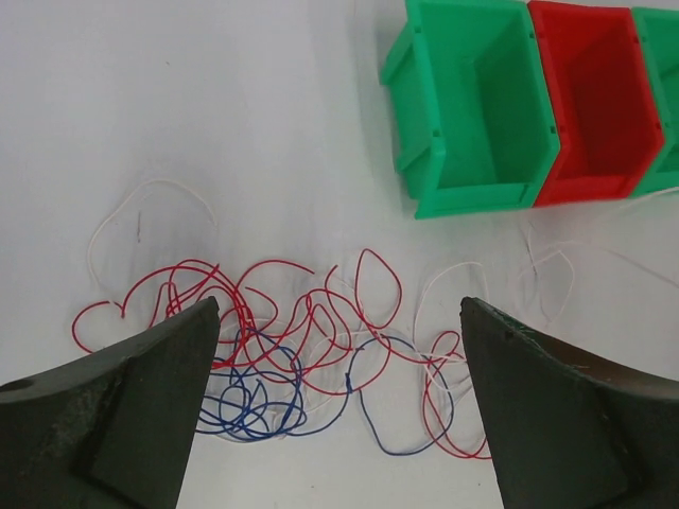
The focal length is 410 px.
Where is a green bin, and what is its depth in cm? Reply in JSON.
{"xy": [463, 76], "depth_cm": 42.2}
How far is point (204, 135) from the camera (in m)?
0.348
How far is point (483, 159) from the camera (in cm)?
41.4
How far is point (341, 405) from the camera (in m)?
0.341
